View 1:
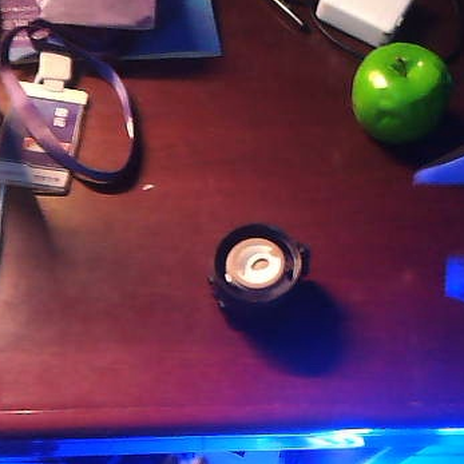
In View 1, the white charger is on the right.
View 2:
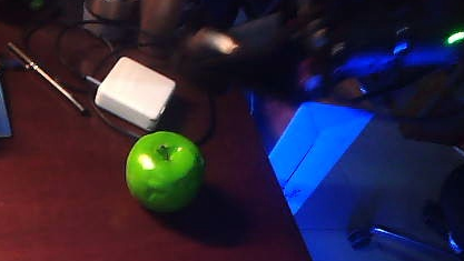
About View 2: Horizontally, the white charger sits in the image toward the left.
